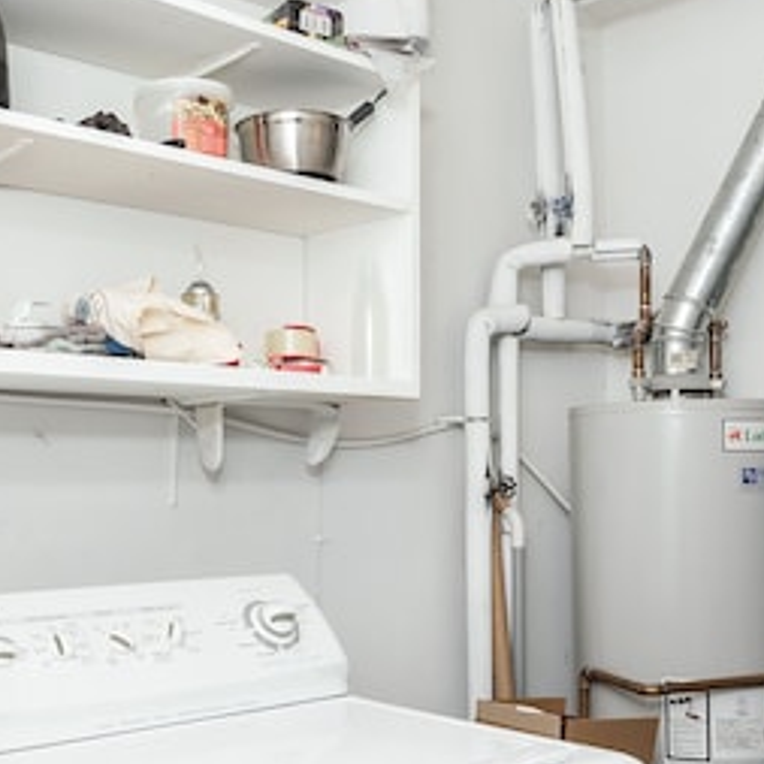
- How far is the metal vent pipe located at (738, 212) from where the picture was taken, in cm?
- That's 242.5 centimetres.
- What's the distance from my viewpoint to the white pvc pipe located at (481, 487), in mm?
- 2437 millimetres, roughly.
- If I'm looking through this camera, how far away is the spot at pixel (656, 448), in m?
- Somewhere near 2.276 metres.
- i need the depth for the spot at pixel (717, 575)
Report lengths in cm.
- 224.3 centimetres or so.
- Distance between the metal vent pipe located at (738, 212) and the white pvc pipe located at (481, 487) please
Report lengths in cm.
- Close to 68.8 centimetres.
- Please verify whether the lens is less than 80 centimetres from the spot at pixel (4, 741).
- No.
